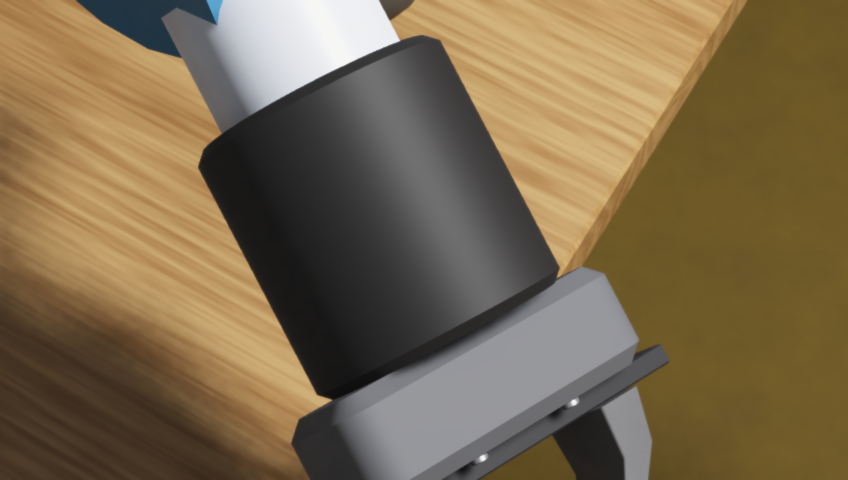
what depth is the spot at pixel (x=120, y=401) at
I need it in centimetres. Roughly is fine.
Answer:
About 67 cm.
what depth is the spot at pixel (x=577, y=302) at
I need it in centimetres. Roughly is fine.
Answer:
About 55 cm.
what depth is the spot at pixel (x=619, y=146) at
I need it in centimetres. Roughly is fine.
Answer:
About 72 cm.
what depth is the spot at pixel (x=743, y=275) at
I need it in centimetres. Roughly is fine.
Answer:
About 150 cm.
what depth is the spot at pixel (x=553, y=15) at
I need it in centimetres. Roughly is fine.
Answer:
About 74 cm.
